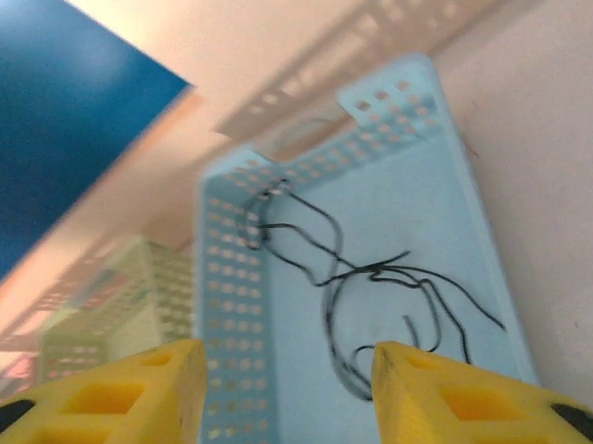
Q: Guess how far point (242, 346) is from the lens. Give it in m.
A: 0.322 m.
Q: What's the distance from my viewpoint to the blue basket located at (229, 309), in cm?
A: 32.6 cm.
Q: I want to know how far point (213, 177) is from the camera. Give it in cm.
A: 34.6 cm.
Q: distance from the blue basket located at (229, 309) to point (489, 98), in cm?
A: 25.7 cm.
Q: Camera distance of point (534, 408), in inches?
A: 2.5 in.
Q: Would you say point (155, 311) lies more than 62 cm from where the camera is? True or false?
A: False.
